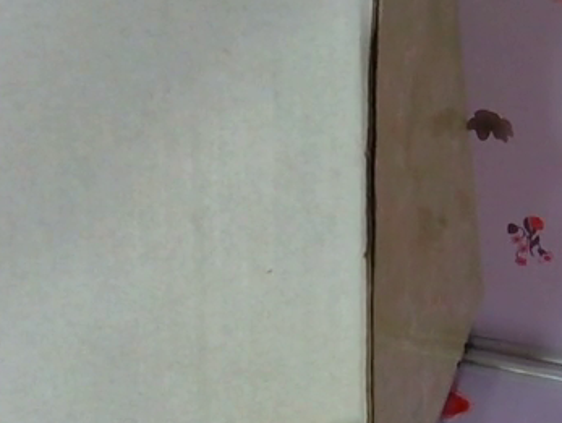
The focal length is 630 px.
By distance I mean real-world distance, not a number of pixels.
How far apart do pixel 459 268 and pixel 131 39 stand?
1.494 ft

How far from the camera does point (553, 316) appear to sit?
0.68m

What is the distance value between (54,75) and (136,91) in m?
0.03

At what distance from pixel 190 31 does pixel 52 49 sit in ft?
0.20

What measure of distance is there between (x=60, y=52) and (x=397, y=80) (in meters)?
0.27

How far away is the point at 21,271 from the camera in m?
0.19

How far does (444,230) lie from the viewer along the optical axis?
1.798 ft

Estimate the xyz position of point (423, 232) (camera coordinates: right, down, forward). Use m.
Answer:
(0.115, 0.017, 0.500)

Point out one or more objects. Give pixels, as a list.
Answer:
- white panel (76, 192)

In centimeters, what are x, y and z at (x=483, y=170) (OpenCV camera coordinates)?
(19.7, -4.0, 60.1)

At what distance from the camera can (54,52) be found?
0.20 m

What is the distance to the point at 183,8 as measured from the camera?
24.3 cm

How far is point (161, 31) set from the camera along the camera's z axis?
9.21 inches

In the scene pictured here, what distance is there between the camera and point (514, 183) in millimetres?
593

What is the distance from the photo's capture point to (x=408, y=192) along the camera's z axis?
466mm
